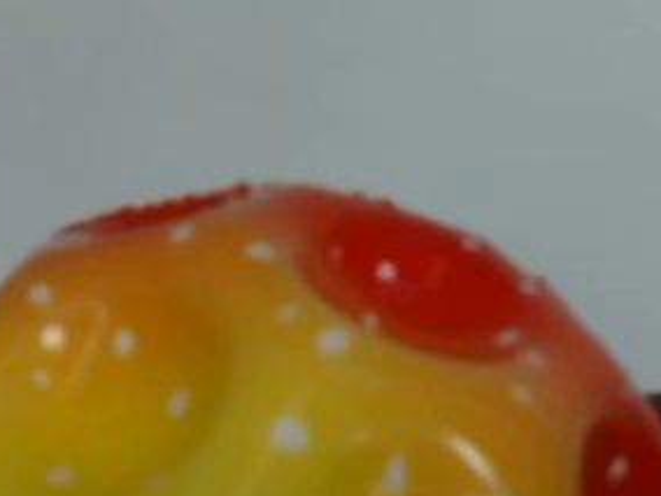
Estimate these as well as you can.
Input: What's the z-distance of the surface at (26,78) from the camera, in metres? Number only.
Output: 0.28
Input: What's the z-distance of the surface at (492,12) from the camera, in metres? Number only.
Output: 0.26
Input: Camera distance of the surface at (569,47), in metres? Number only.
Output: 0.26
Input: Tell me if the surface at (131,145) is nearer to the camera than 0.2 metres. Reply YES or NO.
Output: NO
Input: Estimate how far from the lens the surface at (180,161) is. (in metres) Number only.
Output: 0.27
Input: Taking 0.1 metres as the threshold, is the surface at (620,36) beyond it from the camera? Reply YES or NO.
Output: YES
